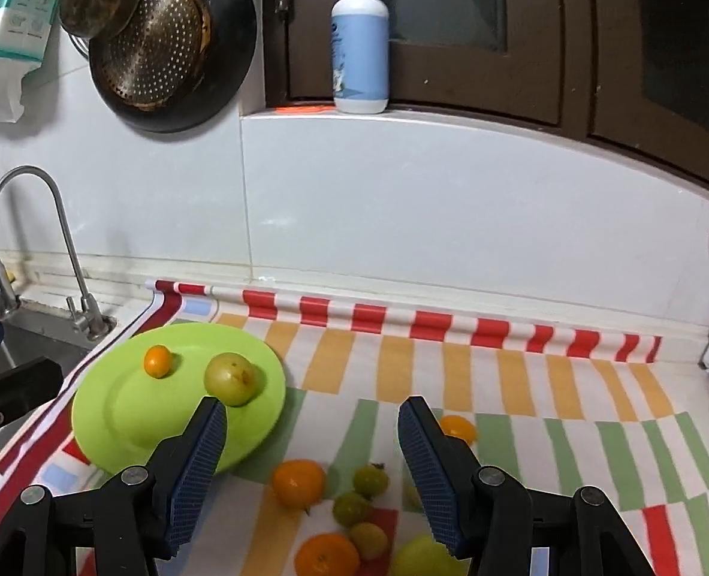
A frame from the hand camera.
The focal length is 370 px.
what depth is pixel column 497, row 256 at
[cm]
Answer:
roughly 40.3cm
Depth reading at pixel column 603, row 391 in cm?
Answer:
roughly 36.2cm
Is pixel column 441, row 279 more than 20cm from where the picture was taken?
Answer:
yep
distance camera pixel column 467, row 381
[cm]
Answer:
roughly 37.8cm
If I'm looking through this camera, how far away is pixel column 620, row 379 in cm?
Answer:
roughly 37.8cm
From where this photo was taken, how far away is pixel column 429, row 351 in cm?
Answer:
roughly 42.0cm
